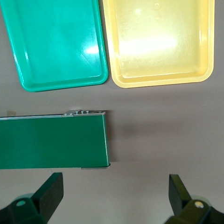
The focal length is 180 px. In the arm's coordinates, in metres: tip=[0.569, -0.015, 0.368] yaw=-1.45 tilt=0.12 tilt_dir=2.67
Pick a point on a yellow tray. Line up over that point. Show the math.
Yellow tray: at (161, 42)
Going straight down, the gripper lands at: (133, 105)
Gap right in the picture ~ 0.076 m
Gap up in the picture ~ 0.173 m
Picture right, in the arm's axes = (cos(yaw), sin(yaw)) = (cos(-1.45), sin(-1.45)) = (0.121, -0.993)
Picture up, in the arm's axes = (-sin(yaw), cos(yaw)) = (0.993, 0.121)
Move = gap right * picture right + gap up * picture up = 0.076 * (0.121, -0.993) + 0.173 * (0.993, 0.121) = (0.181, -0.055) m
New position = tip + move = (0.569, -0.015) + (0.181, -0.055) = (0.750, -0.070) m
Distance to move = sqrt(0.181**2 + (-0.055)**2) = 0.189 m
Lined up to begin with (within 0.02 m)? 0.189 >= 0.02, so no
